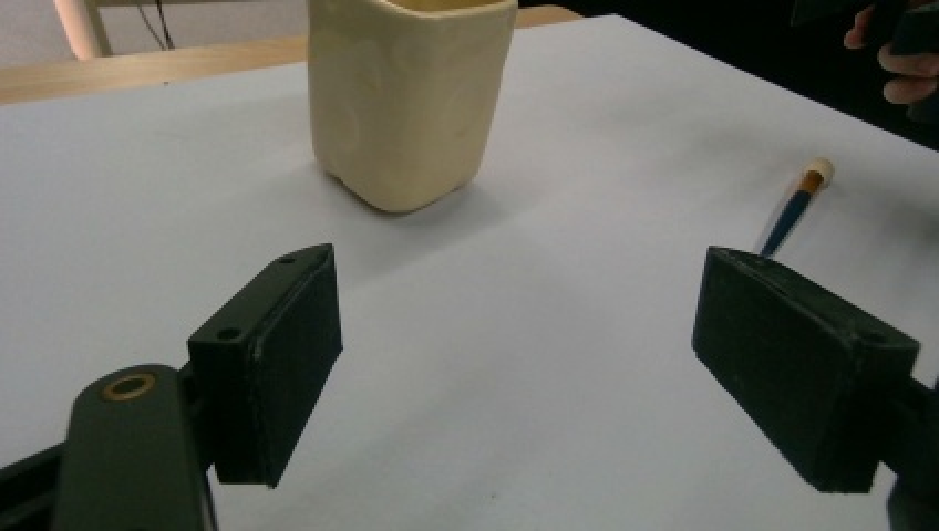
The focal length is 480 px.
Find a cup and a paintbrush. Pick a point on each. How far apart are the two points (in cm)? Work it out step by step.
Cup: at (406, 100), depth ~ 21.8 cm
Paintbrush: at (793, 213), depth ~ 35.1 cm
Difference across the image ~ 26.9 cm
Depth difference = 35.1 - 21.8 = 13.3 cm
Straight-line distance = sqrt(difference across the image**2 + depth difference**2) = sqrt(26.9**2 + 13.3**2) = 30.0 cm
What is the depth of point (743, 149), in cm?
42.8
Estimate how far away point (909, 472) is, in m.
0.066
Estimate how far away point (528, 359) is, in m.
0.219
